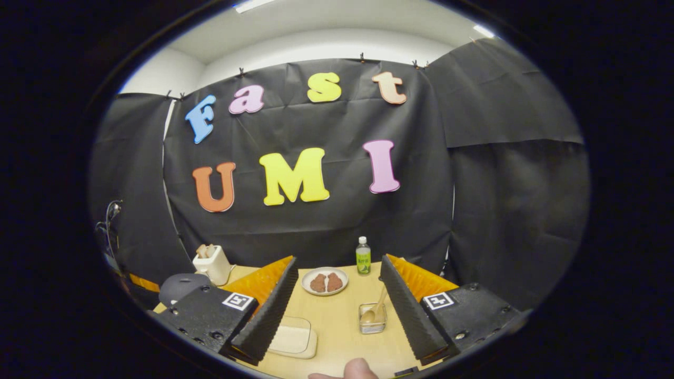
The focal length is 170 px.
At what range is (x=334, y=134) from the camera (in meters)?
0.848

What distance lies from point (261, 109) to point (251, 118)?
0.082 m

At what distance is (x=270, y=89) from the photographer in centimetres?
77.7

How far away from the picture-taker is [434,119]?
83.8 cm

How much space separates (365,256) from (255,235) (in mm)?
599

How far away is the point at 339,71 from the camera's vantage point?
81.8cm

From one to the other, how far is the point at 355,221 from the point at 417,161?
20.30 inches

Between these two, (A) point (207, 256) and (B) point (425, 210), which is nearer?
(A) point (207, 256)

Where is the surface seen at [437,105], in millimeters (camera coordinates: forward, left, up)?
(816, -658, 654)

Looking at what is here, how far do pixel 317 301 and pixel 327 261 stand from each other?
1.208ft

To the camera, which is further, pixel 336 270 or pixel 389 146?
pixel 389 146

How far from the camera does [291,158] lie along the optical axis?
83.8cm

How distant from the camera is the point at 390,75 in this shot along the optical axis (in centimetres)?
83.0

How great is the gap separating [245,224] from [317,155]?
586 mm

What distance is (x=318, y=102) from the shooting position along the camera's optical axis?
2.705 ft

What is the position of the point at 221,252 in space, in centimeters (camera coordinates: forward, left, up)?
(65.3, 58.3, -34.2)

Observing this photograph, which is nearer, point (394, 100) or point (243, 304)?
point (243, 304)

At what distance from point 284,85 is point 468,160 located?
117.3 centimetres

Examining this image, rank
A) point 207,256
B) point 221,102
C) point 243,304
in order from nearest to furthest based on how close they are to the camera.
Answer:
1. point 243,304
2. point 207,256
3. point 221,102

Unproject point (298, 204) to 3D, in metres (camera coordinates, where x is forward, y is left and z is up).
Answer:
(0.852, 0.197, -0.067)

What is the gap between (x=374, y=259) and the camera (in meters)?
0.890

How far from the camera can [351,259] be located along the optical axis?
884mm

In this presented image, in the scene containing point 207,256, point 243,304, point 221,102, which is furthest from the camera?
point 221,102
